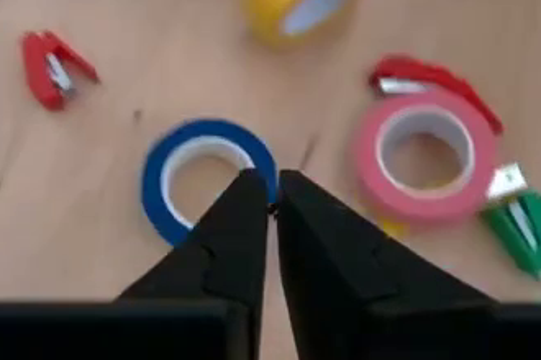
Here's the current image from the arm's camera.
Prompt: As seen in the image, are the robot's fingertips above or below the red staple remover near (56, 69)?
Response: Below.

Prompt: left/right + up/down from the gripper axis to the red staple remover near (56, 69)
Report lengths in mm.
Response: Left by 95 mm, down by 21 mm.

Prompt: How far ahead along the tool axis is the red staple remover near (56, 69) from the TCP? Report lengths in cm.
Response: 15.9 cm.

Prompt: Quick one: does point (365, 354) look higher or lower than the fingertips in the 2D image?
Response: Lower.

